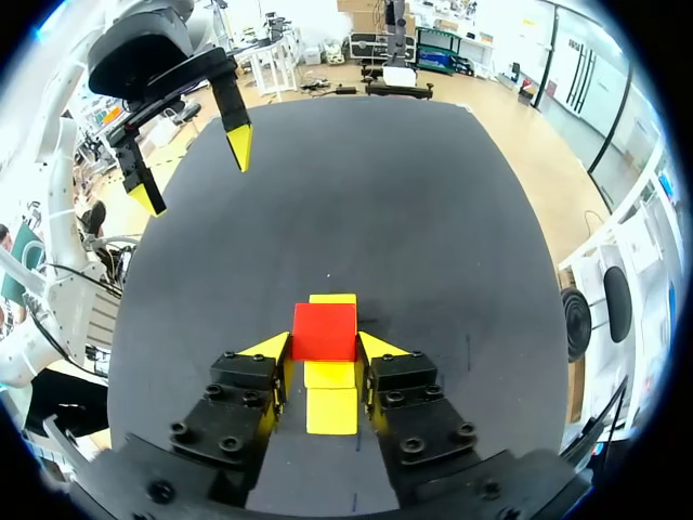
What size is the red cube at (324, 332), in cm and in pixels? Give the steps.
Real size ≈ 3.2 cm
Edges: (293, 332), (355, 332)
Size in the image = 355 - 293 = 62 px
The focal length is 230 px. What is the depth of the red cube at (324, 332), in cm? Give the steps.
Depth = focal length * real size / size in the image = 230 * 3.2 / 62 = 11.9 cm
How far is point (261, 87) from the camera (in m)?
2.12
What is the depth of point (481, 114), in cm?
173.2
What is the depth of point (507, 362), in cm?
17.6
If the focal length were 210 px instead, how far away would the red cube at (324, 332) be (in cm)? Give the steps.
Depth = focal length * real size / size in the image = 210 * 3.2 / 62 = 10.8 cm
